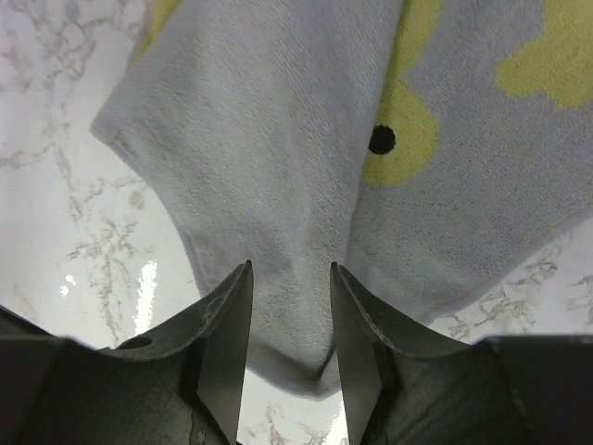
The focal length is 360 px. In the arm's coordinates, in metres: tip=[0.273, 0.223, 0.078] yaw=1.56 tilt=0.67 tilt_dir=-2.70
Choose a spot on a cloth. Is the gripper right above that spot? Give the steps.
Cloth: at (250, 106)
Going straight down, the gripper lands at: (317, 243)
Error right in the picture ≈ -0.043 m
Error up in the picture ≈ 0.069 m
Picture right, in the arm's axes = (cos(yaw), sin(yaw)) = (cos(1.56), sin(1.56)) = (0.011, 1.000)
Picture up, in the arm's axes = (-sin(yaw), cos(yaw)) = (-1.000, 0.011)
Move = error right * picture right + error up * picture up = -0.043 * (0.011, 1.000) + 0.069 * (-1.000, 0.011) = (-0.069, -0.042) m
Goal = tip + move = (0.273, 0.223) + (-0.069, -0.042) = (0.204, 0.181) m
Length of the move = sqrt((-0.069)^2 + (-0.042)^2) = 0.081 m
Lined up (within 0.02 m)? 0.081 >= 0.02, so no
